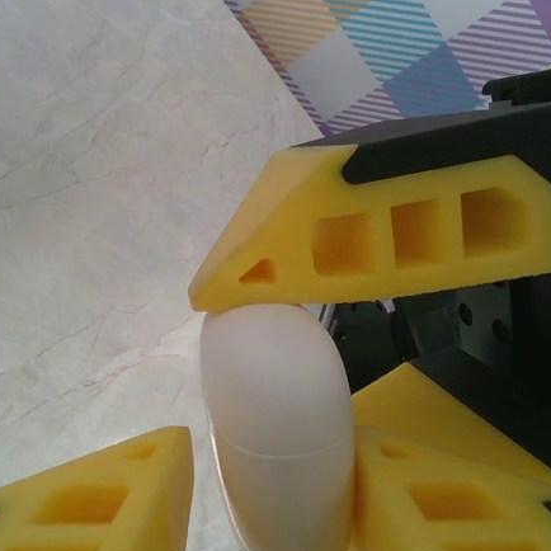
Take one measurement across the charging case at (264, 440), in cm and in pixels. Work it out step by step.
Actual size ≈ 2.0 cm
Endpoints: (213, 448), (351, 427)
Size in the image = √((351 − 213)² + (448 − 427)²) = 140 px
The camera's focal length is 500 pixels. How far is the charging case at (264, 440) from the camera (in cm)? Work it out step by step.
Distance = focal length × actual size ÷ size in the image = 500 × 2.0 ÷ 140 = 7.1 cm
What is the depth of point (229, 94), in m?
0.497
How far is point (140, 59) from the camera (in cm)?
41.8
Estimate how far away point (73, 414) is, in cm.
26.6
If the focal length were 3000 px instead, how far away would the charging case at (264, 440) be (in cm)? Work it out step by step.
Distance = focal length × actual size ÷ size in the image = 3000 × 2.0 ÷ 140 = 42.9 cm
